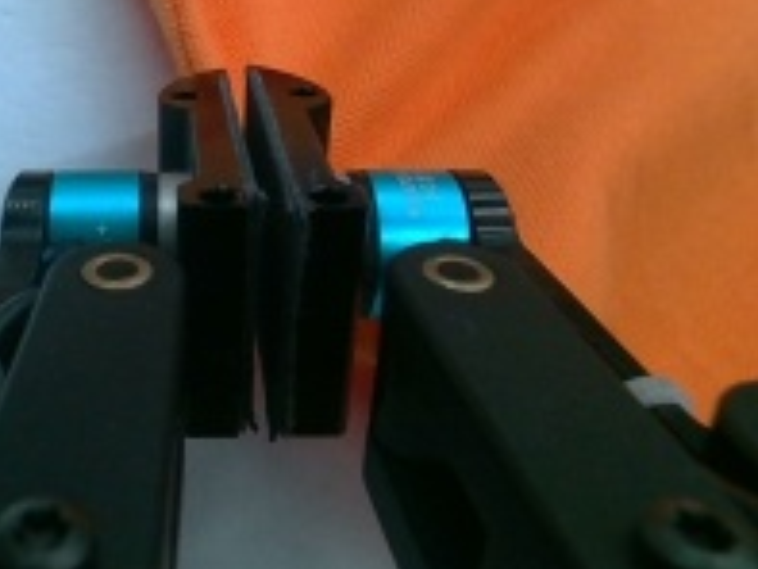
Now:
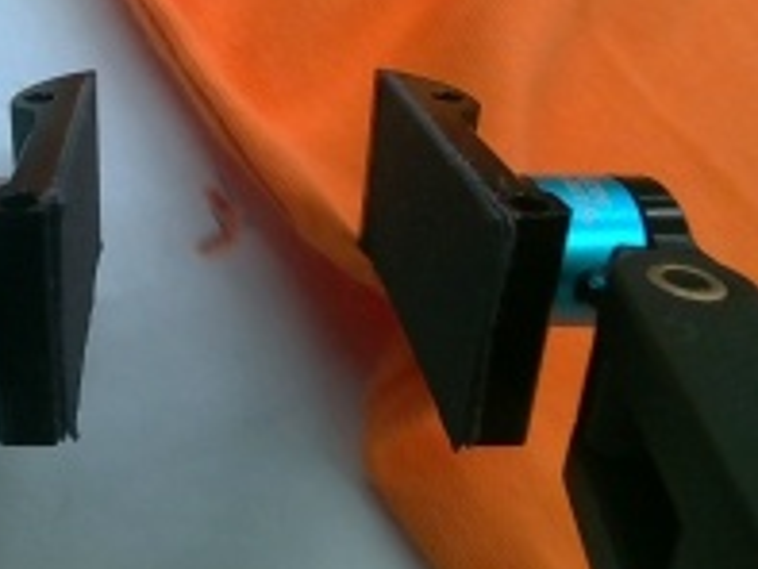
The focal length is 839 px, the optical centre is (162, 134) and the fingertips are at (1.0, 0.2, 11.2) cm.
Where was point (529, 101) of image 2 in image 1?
[606, 182]
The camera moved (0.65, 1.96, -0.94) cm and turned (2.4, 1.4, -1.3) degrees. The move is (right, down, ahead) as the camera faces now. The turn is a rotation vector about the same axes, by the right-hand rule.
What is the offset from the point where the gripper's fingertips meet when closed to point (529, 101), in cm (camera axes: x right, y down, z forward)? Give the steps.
Same point in image 1: (606, 182)
Lens distortion: small
Without the rotation = (606, 182) rotated by (-2.4, -1.4, 1.3) degrees = (580, 226)
Parallax in y = 226 − 101 = 125 px
Pixels from centre = 226 − 134 = 92 px
Depth = (focal length × move down − pixels from centre × move ahead) ÷ parallax = (839 × 1.96 − 92 × (-0.94)) ÷ 125 = (1644.44 − (-86.48)) ÷ 125 = 1730.92 ÷ 125 = 13.8 cm
Right of the camera = (x − centre x) × depth ÷ focal length = (529 − 162) × 13.8 ÷ 839 = 6.0 cm
Down from the camera = (y − centre y) × depth ÷ focal length = (101 − 134) × 13.8 ÷ 839 = -0.5 cm
From the fingertips = (right, down, depth) − fingertips = (6.0, -0.5, 13.8) − (1.0, 0.2, 11.2) = (5.0, -0.7, 2.6) cm
Would closing now pinch that exact spot? no
